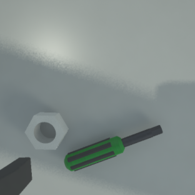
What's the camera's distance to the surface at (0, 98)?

21.5 cm

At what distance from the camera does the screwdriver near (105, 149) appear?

19.4 cm

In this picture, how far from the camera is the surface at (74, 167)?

19.7 cm

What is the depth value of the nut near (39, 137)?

20.7 cm

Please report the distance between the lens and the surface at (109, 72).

20.4 cm

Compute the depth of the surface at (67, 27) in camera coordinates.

20.3 cm

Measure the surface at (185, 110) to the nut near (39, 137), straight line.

14.2 cm

